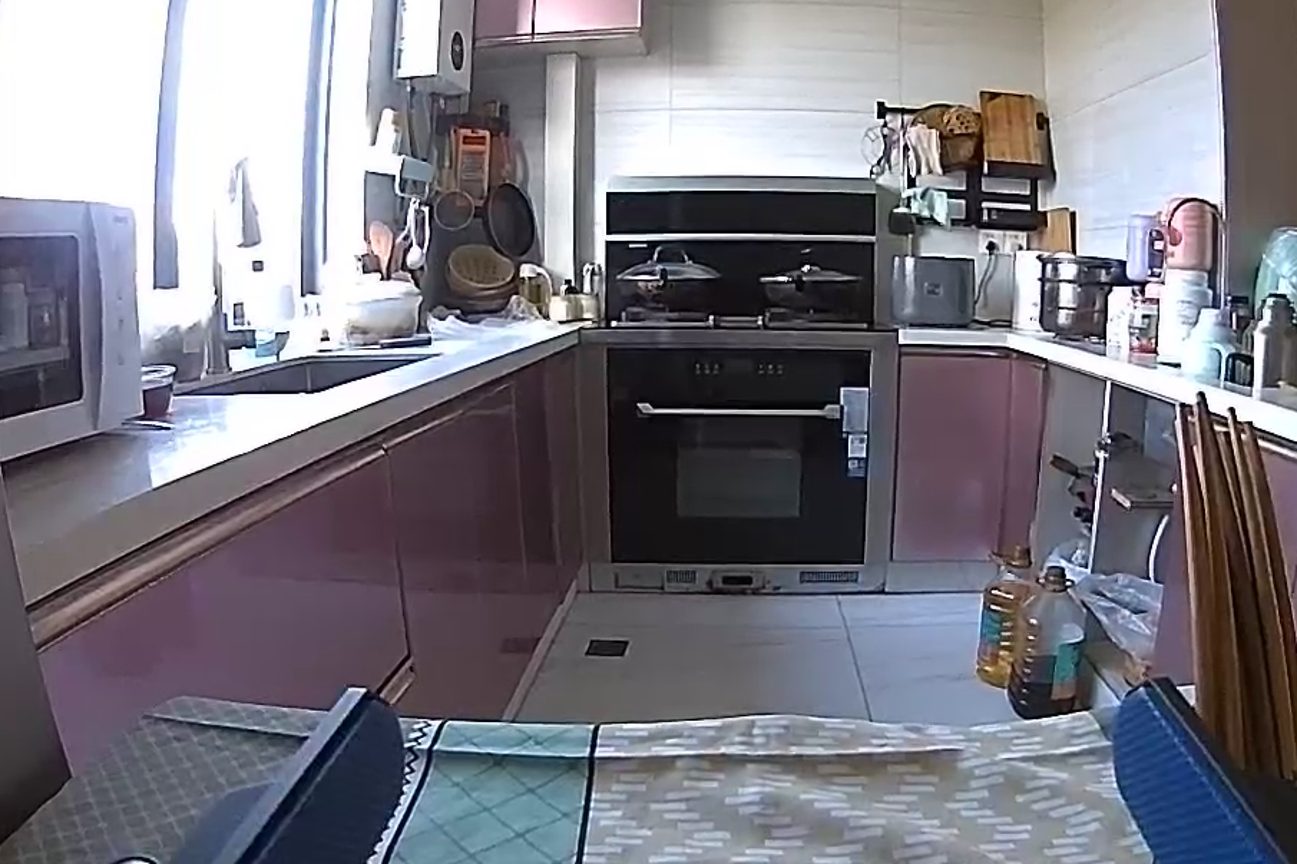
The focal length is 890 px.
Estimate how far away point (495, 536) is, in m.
1.693
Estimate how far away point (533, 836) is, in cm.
35.4
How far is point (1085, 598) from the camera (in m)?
1.827
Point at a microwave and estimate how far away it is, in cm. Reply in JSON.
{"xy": [60, 262], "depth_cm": 64.9}
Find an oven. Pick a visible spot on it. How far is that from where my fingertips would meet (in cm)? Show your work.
Where the fingertips would meet: at (755, 672), depth: about 13.1 cm
Oven: at (745, 450), depth: about 255.3 cm
Ahead = object depth - fingertip depth = 255.3 - 13.1 = 242.2 cm
Right of the fingertips: about -3.1 cm
Down from the fingertips: about -1.2 cm
Straight-line distance = sqrt(ahead^2 + right^2 + down^2) = sqrt(242.2^2 + (-3.1)^2 + (-1.2)^2) = 242.2 cm
